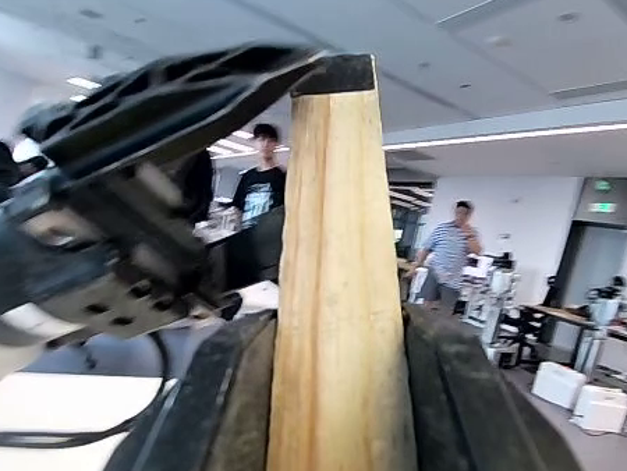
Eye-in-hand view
(1) Tell me: the point at <174, 304> or the point at <374, 323>, which is nearer the camera?
Solution: Looks like the point at <374, 323>.
(2) Estimate how far from the lens the point at <332, 415> is. I need it in inches.
Solution: Maybe 2.9 inches.
(3) How far is the point at <381, 241> to the point at <226, 395>? I need it in inches.
Solution: It comes to 1.9 inches.
